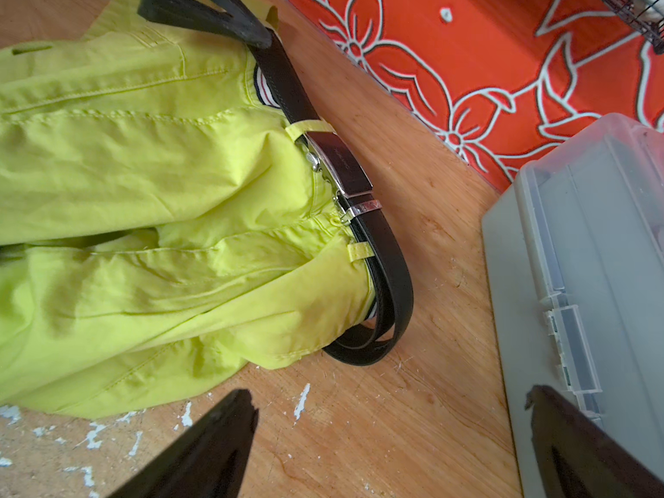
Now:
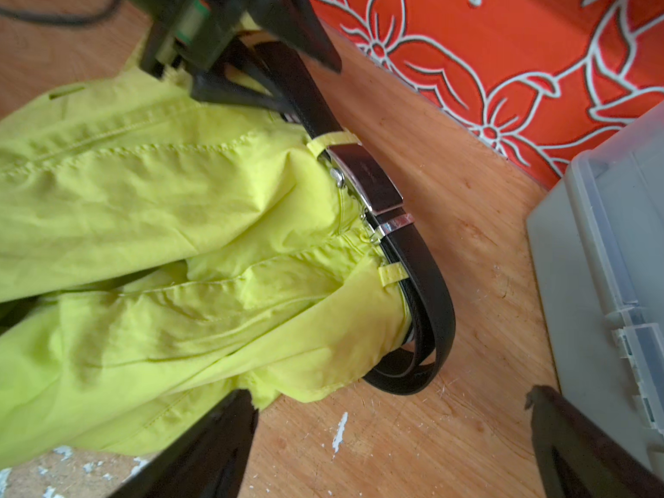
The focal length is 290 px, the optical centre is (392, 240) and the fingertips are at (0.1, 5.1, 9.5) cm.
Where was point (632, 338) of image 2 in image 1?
[558, 318]
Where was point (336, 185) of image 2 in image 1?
[311, 169]
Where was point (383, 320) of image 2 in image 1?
[349, 292]
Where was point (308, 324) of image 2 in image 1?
[280, 289]
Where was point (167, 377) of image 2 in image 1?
[142, 329]
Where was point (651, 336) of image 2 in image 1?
[572, 315]
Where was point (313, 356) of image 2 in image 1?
[284, 320]
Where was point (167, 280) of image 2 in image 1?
[140, 245]
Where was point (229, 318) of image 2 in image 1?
[203, 282]
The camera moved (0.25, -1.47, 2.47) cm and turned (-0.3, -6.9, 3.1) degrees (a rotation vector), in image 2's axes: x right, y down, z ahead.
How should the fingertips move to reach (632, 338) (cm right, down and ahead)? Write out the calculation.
In image 1: (558, 318)
Lens distortion: small
Without the rotation = (558, 318) rotated by (0.3, 6.9, -3.1) degrees = (612, 312)
Parallax in y = 312 − 338 = -26 px
Pixels from centre = 312 − 240 = 72 px
Depth = (focal length × move down − pixels from centre × move ahead) / parallax = (290 × (-1.47) − 72 × 2.47) / (-26) = (-426.3 − 177.84) / (-26) = -604.14 / (-26) = 23.2 cm
Right of the camera ≈ 19.3 cm
Down from the camera ≈ 7.3 cm
From the fingertips = (right, down, depth) − fingertips = (19.3, 7.3, 23.2) − (0.1, 5.1, 9.5) = (19.2, 2.2, 13.7) cm
Would closing now pinch that exact spot? no
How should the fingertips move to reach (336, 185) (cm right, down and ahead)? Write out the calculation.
In image 1: (311, 169)
Lens distortion: small, but non-square pixels can throw off triangulation
Estimated depth ≈ 24.1 cm
Right of the camera ≈ -4.7 cm
Down from the camera ≈ -4.3 cm
From the fingertips = (right, down, depth) − fingertips = (-4.7, -4.3, 24.1) − (0.1, 5.1, 9.5) = (-4.8, -9.4, 14.6) cm
Would closing now pinch that exact spot? no
